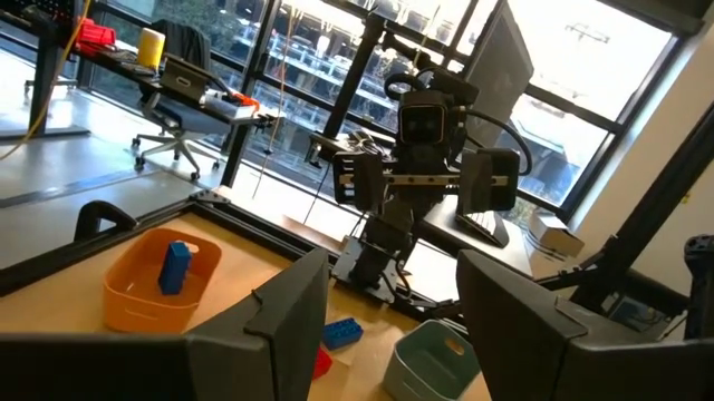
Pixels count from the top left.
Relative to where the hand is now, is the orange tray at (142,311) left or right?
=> left
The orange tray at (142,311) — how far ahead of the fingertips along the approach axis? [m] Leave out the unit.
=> 0.228
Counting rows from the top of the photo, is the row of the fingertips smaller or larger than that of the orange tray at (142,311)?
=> smaller
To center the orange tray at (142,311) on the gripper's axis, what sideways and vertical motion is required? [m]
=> 0.248 left, then 0.187 down
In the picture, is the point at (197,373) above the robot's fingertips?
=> no
